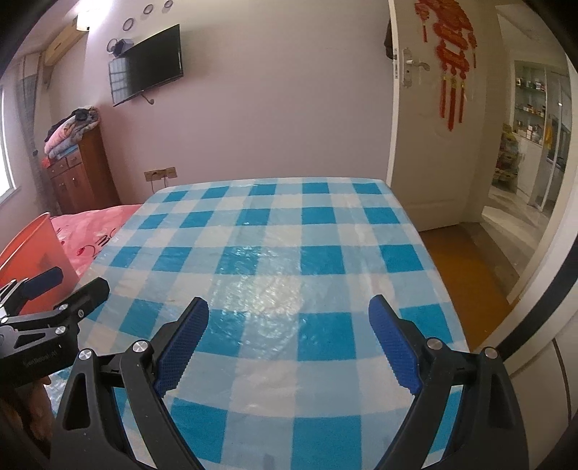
At what distance from the camera does pixel 414,135 appear? Report lengths in m. Round it. Just the number.
=> 0.90
Work out how far pixel 418,243 is from the camera's viewpoint. Report lengths in m. Round it. Just the number.
=> 0.31
Is pixel 460,291 more than 0.6 meters from where the picture was taken? Return a boolean.
=> true
